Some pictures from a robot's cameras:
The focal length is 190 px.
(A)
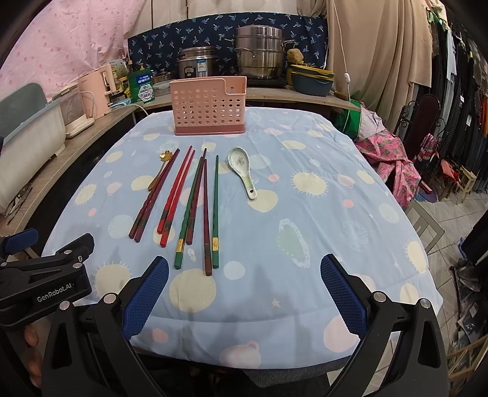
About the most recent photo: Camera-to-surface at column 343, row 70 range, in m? 0.891 m
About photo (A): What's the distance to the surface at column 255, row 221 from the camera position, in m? 0.253 m
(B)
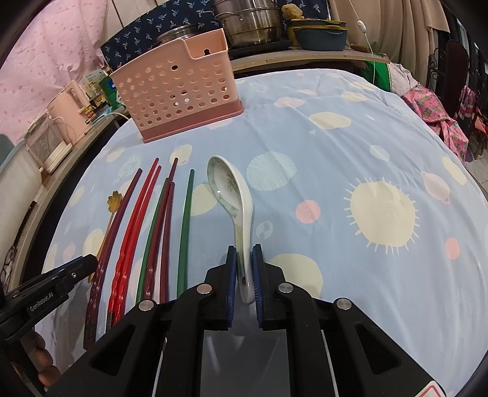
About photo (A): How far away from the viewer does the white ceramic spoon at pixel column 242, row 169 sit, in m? 0.332 m
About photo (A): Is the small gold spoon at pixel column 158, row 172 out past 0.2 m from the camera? Yes
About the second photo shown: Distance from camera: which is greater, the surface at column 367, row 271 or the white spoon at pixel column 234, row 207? The white spoon at pixel column 234, row 207
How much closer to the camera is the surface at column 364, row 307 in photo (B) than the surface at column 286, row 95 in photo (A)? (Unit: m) 0.650 m
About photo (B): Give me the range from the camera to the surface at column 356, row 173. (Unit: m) 0.141 m
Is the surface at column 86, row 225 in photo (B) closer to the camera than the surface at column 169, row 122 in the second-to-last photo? Yes
